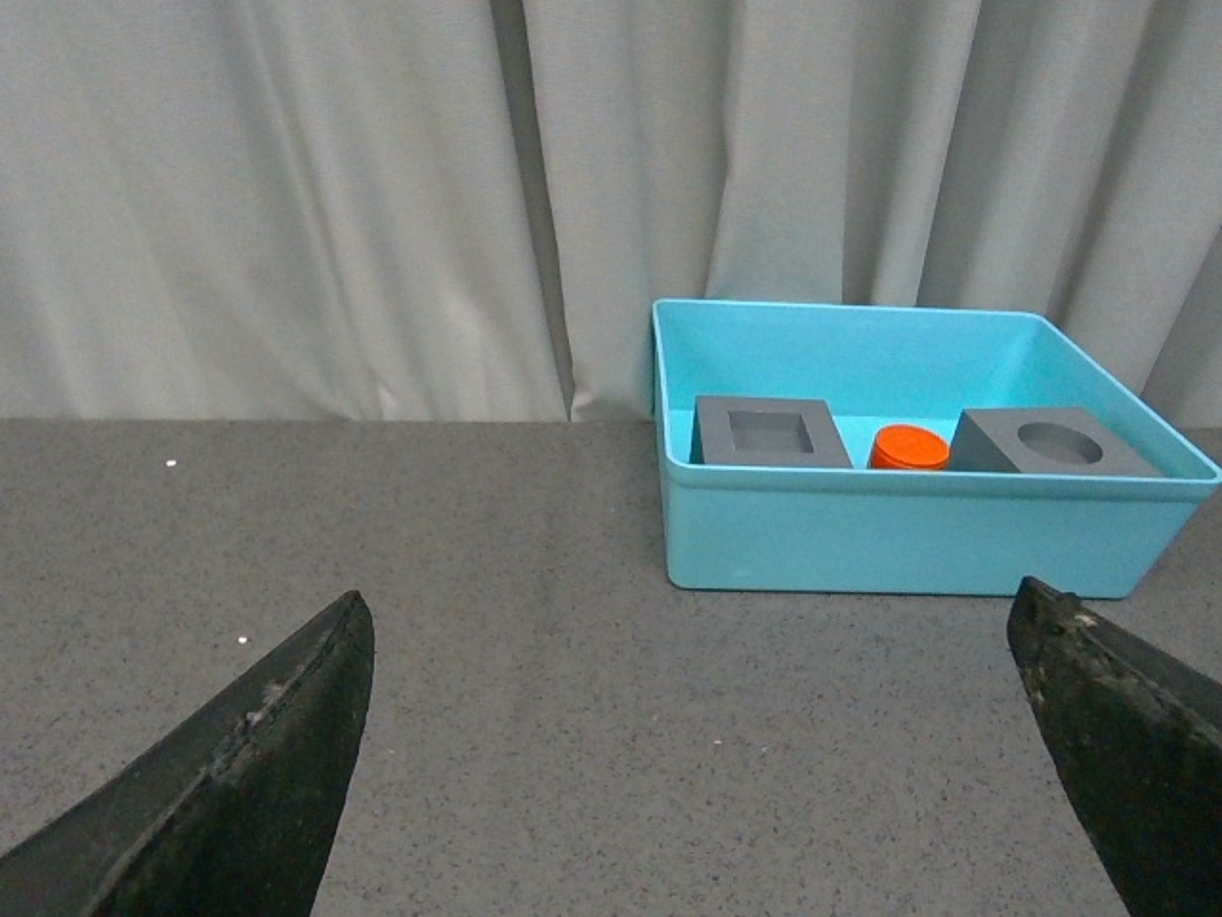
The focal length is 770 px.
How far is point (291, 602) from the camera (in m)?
0.465
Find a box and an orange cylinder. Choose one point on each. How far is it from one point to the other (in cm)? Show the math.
Box: pixel (816, 530), depth ≈ 44.7 cm
Orange cylinder: pixel (905, 447), depth ≈ 52.3 cm
Gap in the image plane ≈ 9.7 cm
Depth gap = 52.3 - 44.7 = 7.6 cm
Straight-line distance = sqrt(gap in the image plane^2 + depth gap^2) = sqrt(9.7^2 + 7.6^2) = 12.3 cm
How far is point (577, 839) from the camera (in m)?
0.345
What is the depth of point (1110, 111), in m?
0.560
